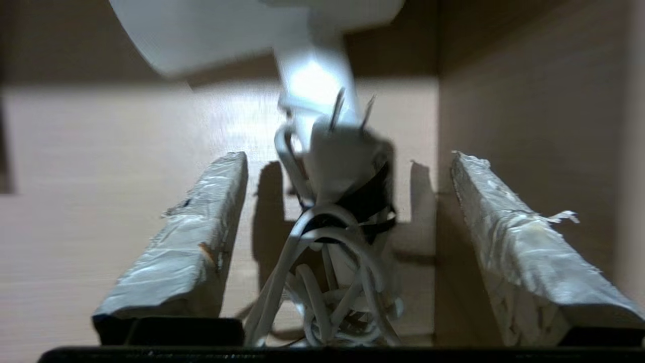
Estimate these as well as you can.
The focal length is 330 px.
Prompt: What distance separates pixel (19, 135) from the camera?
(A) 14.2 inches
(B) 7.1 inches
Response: B

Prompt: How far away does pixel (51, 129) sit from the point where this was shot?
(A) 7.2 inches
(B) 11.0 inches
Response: A

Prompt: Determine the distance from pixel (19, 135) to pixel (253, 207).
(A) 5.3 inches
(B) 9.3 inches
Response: A

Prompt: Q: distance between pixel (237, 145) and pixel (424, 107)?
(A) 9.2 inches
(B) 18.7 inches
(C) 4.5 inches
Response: C

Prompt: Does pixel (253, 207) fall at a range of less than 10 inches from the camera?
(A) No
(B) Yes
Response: B

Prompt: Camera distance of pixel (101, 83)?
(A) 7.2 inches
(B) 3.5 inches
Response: A

